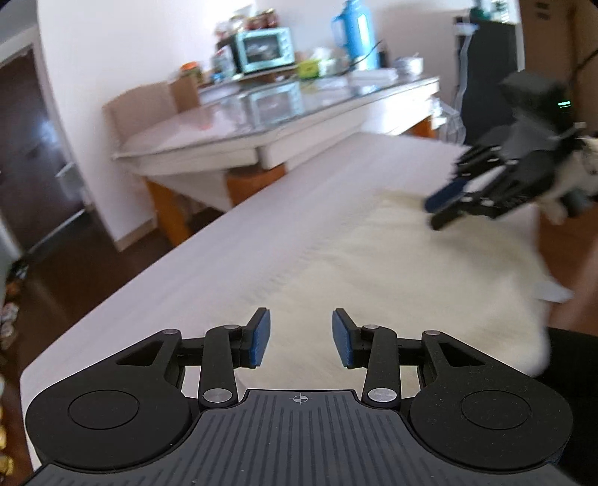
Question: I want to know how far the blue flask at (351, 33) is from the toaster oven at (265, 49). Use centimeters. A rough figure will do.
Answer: Somewhere around 98 cm.

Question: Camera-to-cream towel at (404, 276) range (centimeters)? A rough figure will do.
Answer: Its depth is about 24 cm.

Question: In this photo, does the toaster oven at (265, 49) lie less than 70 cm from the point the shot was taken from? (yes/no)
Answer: no

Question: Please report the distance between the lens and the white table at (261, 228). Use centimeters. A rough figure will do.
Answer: Depth: 35 cm.

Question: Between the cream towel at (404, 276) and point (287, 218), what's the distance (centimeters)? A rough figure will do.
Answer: approx 17 cm

